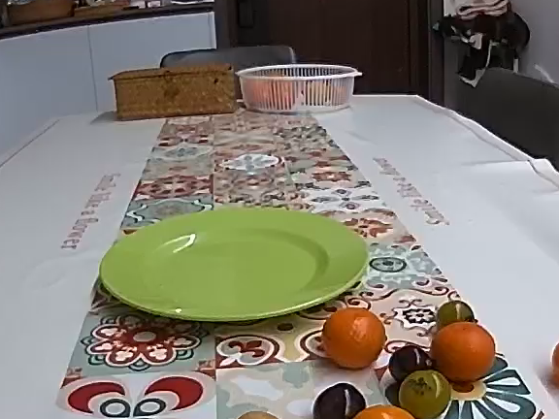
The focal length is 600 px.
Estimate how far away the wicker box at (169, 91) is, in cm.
126.1
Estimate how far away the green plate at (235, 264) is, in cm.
48.7
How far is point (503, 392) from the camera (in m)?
0.328
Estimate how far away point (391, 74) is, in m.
2.496
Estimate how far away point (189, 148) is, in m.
0.922
